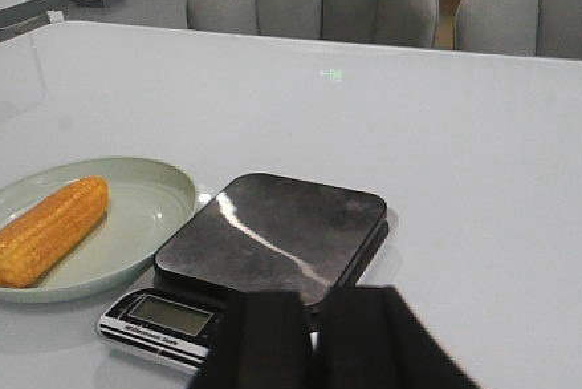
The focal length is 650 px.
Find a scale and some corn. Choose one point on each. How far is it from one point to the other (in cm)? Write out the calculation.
Scale: pixel (273, 234), depth ≈ 47.5 cm
Corn: pixel (24, 251), depth ≈ 48.0 cm
Difference across the image ≈ 18.2 cm
Depth difference = 48.0 − 47.5 = 0.5 cm
Total distance = √(difference across the image² + depth difference²) = √(18.2² + 0.5²) = 18.2 cm
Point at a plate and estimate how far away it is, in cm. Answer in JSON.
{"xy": [150, 194], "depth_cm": 59.7}
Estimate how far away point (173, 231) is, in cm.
54.0
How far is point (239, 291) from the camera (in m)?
0.423
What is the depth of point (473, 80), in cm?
81.2
